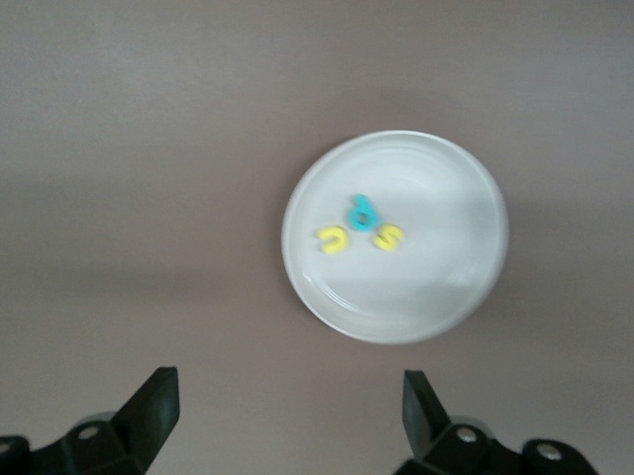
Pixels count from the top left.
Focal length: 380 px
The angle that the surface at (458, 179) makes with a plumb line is 64°.
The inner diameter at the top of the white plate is 0.189m.
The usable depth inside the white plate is 0.017m.
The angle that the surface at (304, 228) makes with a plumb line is 70°.
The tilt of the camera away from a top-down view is 15°.
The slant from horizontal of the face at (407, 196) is 0°.
